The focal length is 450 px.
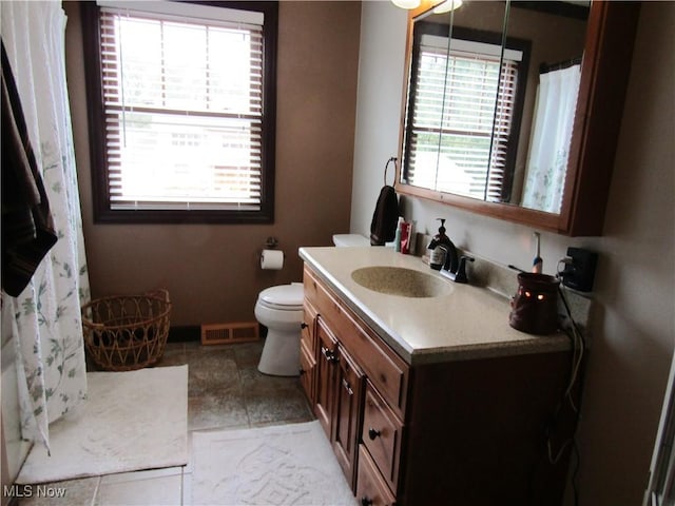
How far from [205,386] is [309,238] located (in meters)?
1.24

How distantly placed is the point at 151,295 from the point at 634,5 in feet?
9.28

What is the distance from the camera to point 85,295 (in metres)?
2.76

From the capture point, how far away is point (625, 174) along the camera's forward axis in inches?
47.3

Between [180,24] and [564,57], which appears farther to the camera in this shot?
[180,24]

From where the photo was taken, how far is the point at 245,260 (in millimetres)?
3182

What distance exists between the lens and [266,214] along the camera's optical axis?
3.16 metres

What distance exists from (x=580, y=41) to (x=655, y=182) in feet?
1.42

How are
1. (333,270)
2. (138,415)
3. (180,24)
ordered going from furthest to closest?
(180,24) > (138,415) > (333,270)

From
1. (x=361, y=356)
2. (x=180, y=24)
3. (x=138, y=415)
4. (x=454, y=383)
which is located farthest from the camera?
(x=180, y=24)

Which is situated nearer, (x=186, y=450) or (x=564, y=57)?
(x=564, y=57)

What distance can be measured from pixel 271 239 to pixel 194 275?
1.89 feet

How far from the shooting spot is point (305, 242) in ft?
10.8

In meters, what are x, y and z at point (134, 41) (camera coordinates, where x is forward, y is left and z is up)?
(2.72, 1.22, 1.27)

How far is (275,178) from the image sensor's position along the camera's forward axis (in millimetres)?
3123

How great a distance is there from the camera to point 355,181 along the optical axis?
3.20 meters

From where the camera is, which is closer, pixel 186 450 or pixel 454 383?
pixel 454 383

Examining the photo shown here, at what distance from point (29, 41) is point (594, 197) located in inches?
85.3

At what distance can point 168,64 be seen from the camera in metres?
2.79

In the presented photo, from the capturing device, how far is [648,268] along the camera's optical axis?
45.2 inches

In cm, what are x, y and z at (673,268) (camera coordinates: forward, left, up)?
(109, -81, -4)

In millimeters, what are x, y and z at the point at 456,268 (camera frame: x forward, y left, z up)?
(1852, -484, -62)

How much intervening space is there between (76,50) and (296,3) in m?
1.36
